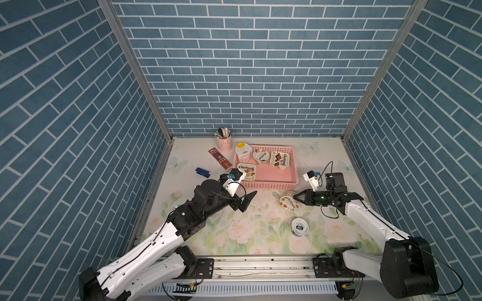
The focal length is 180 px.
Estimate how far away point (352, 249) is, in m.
0.66
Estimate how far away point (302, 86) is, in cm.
99.0
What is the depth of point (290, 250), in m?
0.80
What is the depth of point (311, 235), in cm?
84.3
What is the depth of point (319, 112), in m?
1.12
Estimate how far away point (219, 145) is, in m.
1.13
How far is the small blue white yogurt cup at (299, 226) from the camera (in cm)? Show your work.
Edges: (299, 217), (299, 236)
True size ≈ 8.0 cm
Size in pixels = 236 - 217 = 19 px
Depth = focal length * true size / size in pixels = 180 * 8.0 / 19 = 75.8 cm
